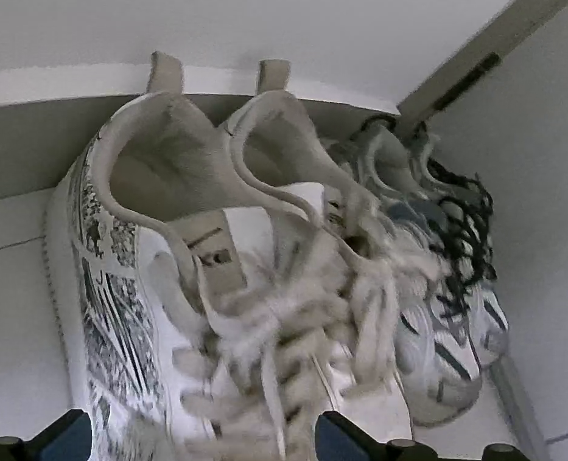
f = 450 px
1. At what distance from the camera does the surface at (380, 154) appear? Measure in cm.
Depth: 33.0 centimeters.
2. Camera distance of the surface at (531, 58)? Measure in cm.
Roughly 41.9 centimeters from the viewpoint.
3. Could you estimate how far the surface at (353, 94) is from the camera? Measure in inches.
About 13.9 inches.
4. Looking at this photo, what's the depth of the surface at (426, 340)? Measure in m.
0.297 meters or so.
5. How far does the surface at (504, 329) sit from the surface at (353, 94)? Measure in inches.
Straight line: 9.8 inches.
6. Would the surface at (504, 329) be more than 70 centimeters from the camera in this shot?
no
